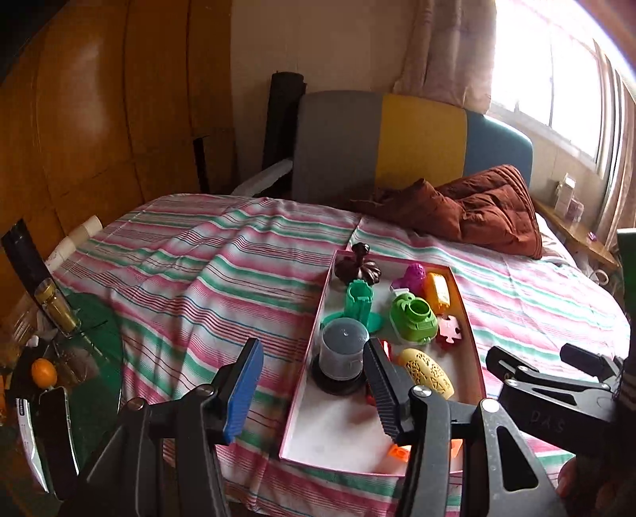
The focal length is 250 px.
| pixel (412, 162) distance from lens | 87.5 cm |
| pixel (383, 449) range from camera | 17.6 cm |
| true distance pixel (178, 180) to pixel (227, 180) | 40.2 cm |
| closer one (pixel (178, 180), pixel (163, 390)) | pixel (163, 390) |
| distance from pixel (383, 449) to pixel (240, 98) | 162.9 cm |
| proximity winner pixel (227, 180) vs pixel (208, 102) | pixel (208, 102) |
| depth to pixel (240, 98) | 112.6 cm |
